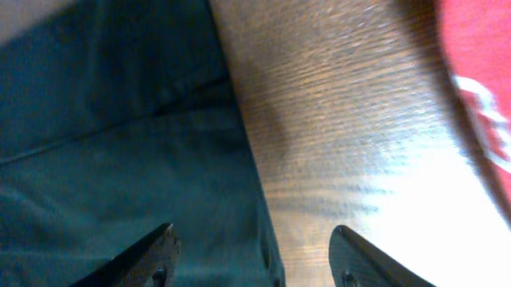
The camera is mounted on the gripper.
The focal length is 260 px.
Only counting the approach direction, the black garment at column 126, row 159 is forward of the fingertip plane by 73 millimetres.
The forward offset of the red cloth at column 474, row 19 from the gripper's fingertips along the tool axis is 20 millimetres.
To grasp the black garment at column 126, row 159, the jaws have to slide left.
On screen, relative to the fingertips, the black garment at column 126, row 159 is higher.
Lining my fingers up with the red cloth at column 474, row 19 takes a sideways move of 71 millimetres to the right.
